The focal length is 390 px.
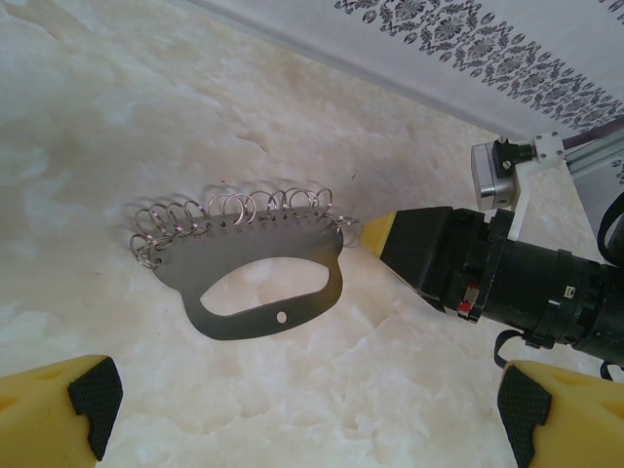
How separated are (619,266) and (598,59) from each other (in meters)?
0.419

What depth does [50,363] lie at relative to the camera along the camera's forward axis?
18.6 cm

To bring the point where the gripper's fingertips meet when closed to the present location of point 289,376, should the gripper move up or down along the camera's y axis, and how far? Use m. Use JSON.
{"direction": "down", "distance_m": 0.057}

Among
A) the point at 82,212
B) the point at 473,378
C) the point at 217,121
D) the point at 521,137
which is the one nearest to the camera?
the point at 82,212

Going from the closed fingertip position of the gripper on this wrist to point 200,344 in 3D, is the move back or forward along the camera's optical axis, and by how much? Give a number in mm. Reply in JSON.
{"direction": "forward", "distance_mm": 133}

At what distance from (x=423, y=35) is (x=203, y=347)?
39.3 cm

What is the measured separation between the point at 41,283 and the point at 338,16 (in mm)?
351

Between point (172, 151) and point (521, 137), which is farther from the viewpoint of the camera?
point (521, 137)

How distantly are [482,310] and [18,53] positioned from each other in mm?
320

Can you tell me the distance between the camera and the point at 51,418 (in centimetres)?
7.1

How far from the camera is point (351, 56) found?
426 millimetres

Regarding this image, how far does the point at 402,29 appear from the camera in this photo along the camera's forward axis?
40.5cm

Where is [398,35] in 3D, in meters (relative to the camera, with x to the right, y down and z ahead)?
(0.101, -0.218, 0.413)

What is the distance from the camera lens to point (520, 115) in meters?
0.576

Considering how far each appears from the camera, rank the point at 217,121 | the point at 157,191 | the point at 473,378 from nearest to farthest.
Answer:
the point at 157,191 → the point at 217,121 → the point at 473,378

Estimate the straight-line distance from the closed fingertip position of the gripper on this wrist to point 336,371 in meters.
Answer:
0.187

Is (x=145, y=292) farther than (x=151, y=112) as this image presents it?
No

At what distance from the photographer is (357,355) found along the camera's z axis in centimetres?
28.4

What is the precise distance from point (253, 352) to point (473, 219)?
0.165 m

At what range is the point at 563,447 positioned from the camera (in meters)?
0.072

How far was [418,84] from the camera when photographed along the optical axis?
48.4 centimetres

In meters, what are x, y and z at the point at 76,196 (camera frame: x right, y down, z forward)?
(-0.132, -0.023, 0.219)

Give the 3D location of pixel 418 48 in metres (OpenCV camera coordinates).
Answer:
(0.129, -0.214, 0.432)

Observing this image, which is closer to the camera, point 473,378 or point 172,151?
point 172,151

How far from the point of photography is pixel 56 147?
222mm

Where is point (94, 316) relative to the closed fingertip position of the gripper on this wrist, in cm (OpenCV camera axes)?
(-11.3, 0.8, 10.9)

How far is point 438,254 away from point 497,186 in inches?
2.67
